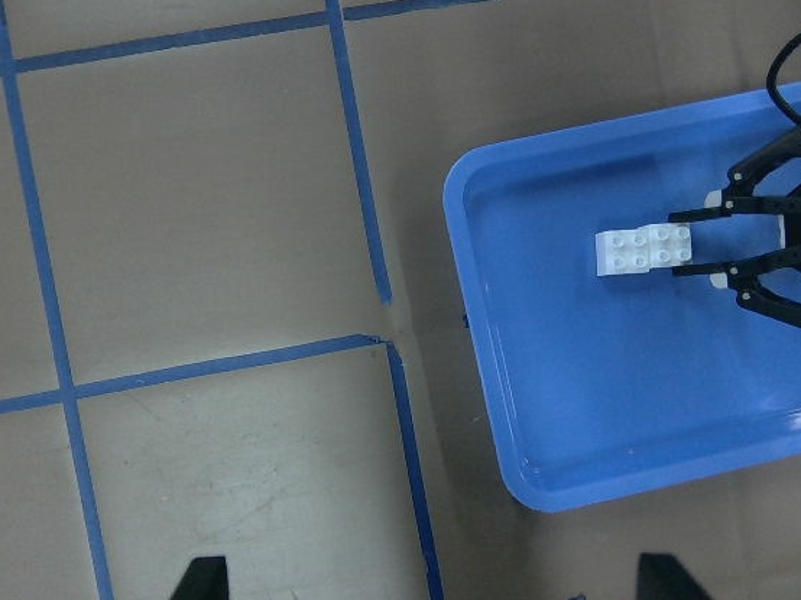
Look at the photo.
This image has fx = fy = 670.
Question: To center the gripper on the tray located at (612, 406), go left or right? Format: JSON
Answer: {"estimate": "right"}

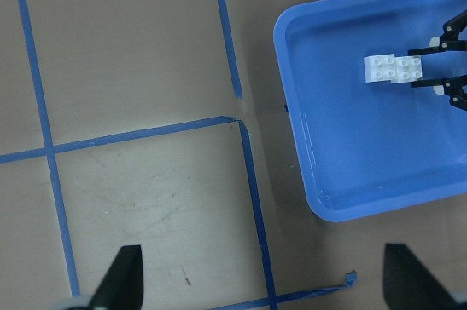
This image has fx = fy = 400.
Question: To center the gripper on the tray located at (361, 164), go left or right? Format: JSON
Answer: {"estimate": "right"}

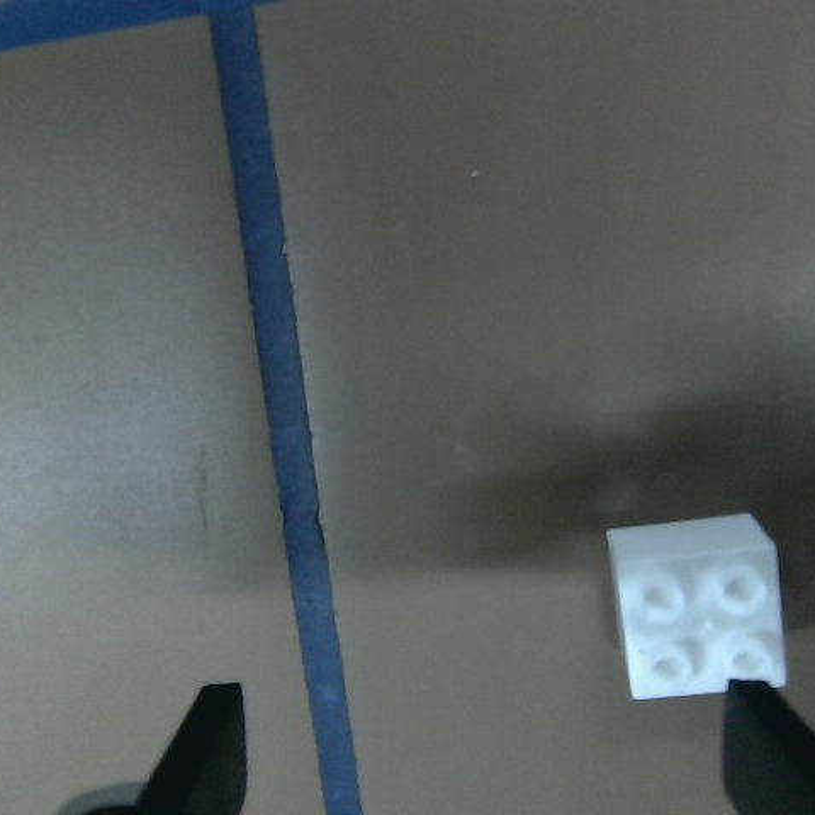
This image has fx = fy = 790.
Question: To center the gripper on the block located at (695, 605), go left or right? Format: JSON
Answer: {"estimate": "right"}

